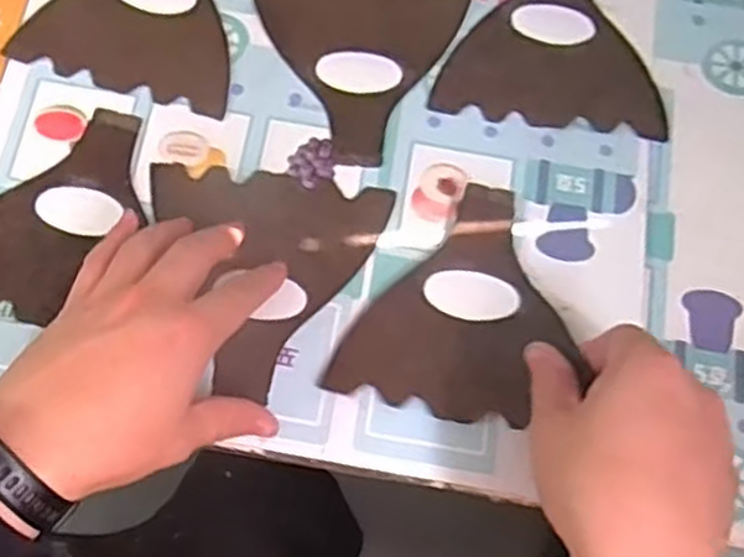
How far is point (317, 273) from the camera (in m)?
0.446
